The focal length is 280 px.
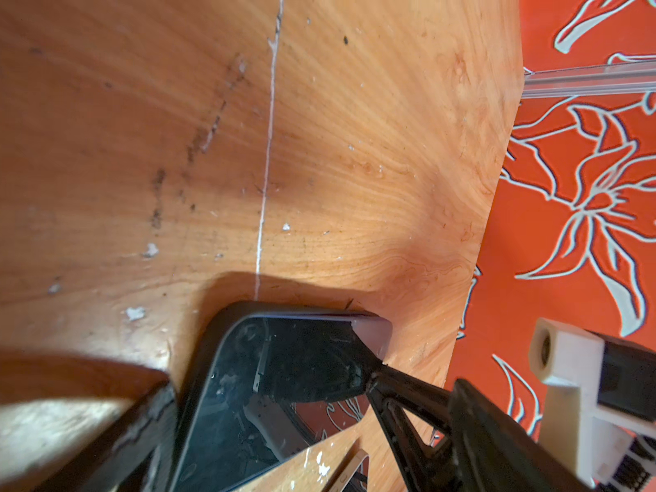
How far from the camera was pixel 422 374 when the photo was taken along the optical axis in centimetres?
40.4

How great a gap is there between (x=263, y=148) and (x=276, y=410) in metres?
0.108

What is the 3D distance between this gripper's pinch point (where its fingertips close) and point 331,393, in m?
0.078

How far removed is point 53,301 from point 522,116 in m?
0.753

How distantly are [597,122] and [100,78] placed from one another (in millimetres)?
737

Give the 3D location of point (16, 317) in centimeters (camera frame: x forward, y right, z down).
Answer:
(5.9, -7.1, 1.5)

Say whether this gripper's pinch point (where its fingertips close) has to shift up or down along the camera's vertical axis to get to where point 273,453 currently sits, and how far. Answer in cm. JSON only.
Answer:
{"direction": "down", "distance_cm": 4.5}

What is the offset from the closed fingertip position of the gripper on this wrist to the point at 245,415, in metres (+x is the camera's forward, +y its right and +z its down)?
(0.017, -0.027, 0.016)

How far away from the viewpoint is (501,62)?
35.2cm

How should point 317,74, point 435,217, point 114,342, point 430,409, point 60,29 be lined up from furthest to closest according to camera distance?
point 435,217
point 430,409
point 317,74
point 114,342
point 60,29

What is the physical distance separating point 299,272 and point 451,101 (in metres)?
0.209

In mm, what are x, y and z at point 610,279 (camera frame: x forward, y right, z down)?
(519, 491, 55)

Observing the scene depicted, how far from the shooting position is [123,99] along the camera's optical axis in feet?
0.211

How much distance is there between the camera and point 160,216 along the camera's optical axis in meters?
0.078

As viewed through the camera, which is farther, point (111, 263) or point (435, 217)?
point (435, 217)

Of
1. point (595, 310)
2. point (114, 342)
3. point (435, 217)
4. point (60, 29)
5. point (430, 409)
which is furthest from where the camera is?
point (595, 310)

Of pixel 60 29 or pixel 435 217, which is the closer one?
pixel 60 29

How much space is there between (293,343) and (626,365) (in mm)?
159

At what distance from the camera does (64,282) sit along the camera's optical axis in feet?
0.210

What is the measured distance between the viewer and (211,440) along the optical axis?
10.1 centimetres

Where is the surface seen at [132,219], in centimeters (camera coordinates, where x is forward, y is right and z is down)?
(7.2, -5.4, -0.7)

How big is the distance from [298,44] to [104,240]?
92 mm

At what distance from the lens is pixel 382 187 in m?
0.183

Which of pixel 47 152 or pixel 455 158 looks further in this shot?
pixel 455 158

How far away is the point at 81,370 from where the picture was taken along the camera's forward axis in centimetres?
7.2

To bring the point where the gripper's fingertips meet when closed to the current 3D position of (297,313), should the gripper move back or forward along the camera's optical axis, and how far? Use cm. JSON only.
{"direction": "forward", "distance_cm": 2.9}

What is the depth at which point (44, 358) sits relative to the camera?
0.065 meters
